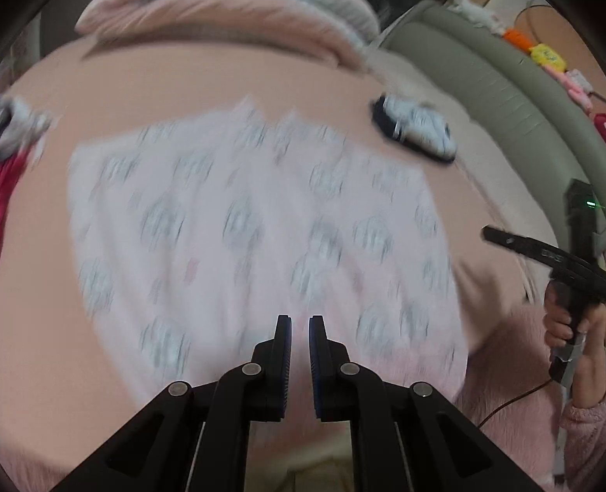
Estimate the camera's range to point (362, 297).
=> Its depth is about 21.3 cm.
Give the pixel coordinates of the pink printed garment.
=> (240, 235)
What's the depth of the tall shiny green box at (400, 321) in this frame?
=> There isn't a tall shiny green box in this view.
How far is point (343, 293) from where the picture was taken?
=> Depth: 20.8 cm.
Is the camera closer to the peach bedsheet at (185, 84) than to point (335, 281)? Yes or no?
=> no
